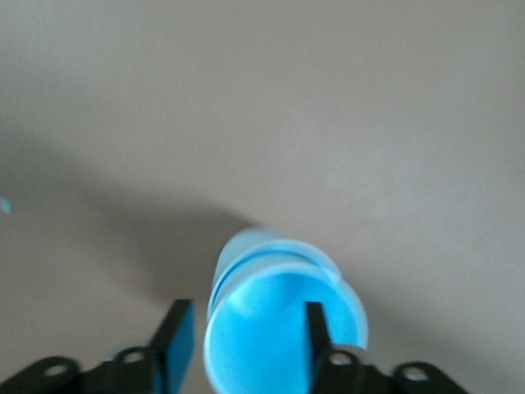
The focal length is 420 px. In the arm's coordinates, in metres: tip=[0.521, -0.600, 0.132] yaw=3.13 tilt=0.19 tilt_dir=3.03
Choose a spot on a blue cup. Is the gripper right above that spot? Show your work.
Blue cup: pixel (243, 313)
Going straight down, the gripper lands at: (226, 259)
Gap right in the picture ≈ 0.007 m
Gap up in the picture ≈ -0.026 m
Picture right, in the arm's axes = (cos(yaw), sin(yaw)) = (cos(3.13), sin(3.13)) = (-1.000, 0.012)
Picture up, in the arm's axes = (-sin(yaw), cos(yaw)) = (-0.012, -1.000)
Move = gap right × picture right + gap up × picture up = 0.007 × (-1.000, 0.012) + (-0.026) × (-0.012, -1.000) = (-0.007, 0.026) m
Goal = tip + move = (0.521, -0.600) + (-0.007, 0.026) = (0.514, -0.574) m
Length of the move = √((-0.007)² + 0.026²) = 0.027 m
Lined up (within 0.02 m)? 0.027 ≥ 0.02, so no
